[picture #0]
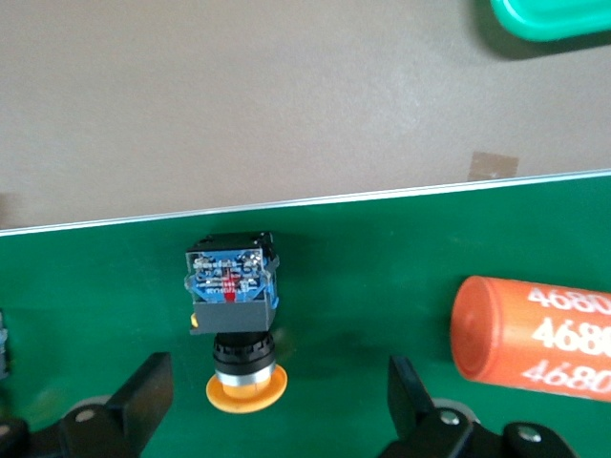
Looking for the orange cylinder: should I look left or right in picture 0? Right.
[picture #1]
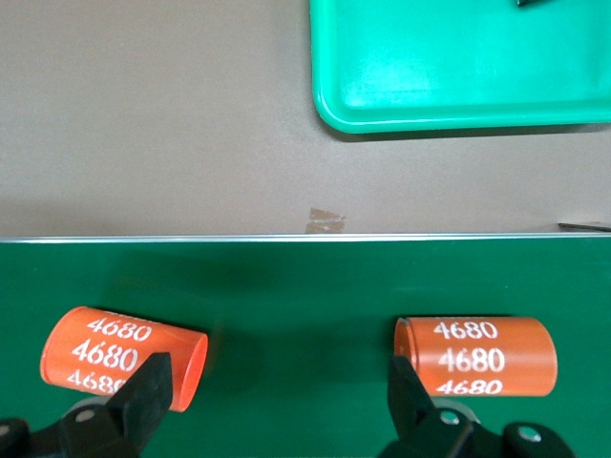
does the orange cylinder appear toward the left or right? Left.
